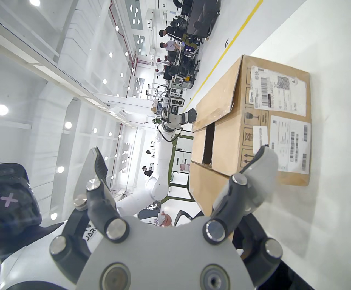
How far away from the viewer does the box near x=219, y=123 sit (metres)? 0.301 metres
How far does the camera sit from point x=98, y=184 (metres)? 0.078 metres
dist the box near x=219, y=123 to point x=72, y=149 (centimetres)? 578.5 centimetres
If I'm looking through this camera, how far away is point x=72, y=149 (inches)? 184.7 inches
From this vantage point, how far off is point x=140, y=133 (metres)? 7.391 metres
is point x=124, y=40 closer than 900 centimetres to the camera yes
